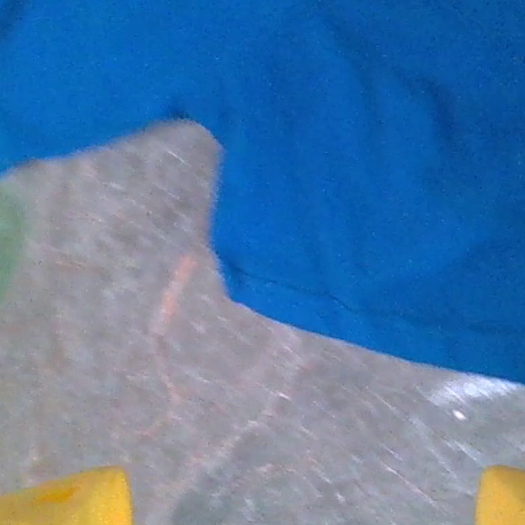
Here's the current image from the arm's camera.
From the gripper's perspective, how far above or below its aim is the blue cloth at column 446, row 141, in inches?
Approximately 1.7in up.
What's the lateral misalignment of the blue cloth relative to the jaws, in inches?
That's 1.8in to the right.
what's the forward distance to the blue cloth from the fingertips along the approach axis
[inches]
4.1in ahead.
